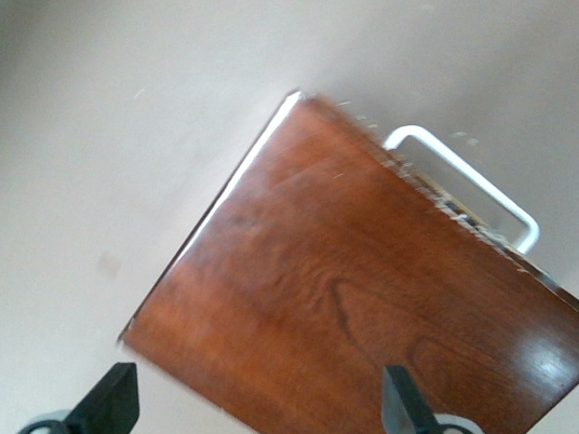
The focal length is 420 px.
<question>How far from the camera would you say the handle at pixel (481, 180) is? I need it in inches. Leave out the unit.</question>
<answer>20.9</answer>
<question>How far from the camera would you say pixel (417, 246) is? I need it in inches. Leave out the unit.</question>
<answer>13.2</answer>
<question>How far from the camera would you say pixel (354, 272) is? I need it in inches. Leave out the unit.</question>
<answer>13.3</answer>
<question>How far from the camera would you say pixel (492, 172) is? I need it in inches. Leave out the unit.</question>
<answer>20.8</answer>
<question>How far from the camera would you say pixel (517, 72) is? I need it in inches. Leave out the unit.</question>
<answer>19.8</answer>
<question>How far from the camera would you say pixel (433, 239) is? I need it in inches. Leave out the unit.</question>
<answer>13.1</answer>
